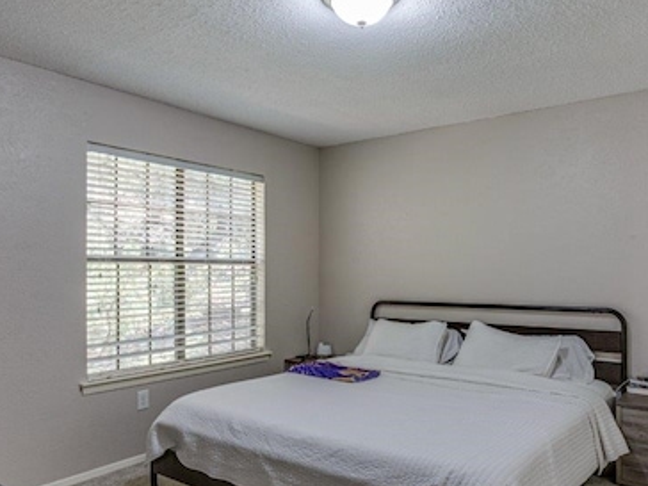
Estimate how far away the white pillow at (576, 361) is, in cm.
354.9
